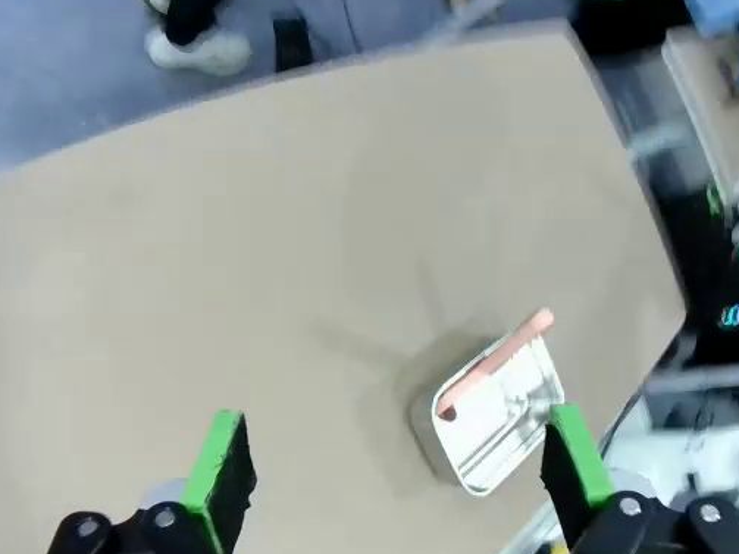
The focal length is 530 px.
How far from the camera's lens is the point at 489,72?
0.72 metres

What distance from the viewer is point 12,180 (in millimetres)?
382

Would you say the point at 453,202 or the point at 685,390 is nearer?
the point at 453,202

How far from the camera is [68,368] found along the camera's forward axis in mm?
385

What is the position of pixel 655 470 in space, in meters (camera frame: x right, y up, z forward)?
(0.531, -0.364, 0.850)

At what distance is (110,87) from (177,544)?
1.45 m

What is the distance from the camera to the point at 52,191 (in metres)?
0.40

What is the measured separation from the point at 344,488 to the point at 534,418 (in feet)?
0.84

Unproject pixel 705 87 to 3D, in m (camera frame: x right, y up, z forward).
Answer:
(1.266, 0.719, 1.647)

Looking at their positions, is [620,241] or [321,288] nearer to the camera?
[321,288]

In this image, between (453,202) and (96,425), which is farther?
(453,202)

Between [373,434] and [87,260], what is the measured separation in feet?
1.04

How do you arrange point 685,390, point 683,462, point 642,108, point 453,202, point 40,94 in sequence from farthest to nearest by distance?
point 642,108, point 685,390, point 40,94, point 683,462, point 453,202

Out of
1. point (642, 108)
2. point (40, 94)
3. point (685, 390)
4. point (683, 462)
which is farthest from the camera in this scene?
point (642, 108)

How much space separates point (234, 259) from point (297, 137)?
0.15 m

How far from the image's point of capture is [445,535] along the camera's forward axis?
1.789 feet

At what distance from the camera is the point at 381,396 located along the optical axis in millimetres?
537

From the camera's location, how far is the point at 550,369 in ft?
1.97

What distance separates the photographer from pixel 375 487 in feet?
1.68

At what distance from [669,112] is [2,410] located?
3.26 metres

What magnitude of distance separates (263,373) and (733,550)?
1.421 feet

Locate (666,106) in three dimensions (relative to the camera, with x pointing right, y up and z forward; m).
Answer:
(1.723, 0.996, 2.667)

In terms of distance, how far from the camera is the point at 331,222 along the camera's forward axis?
543mm
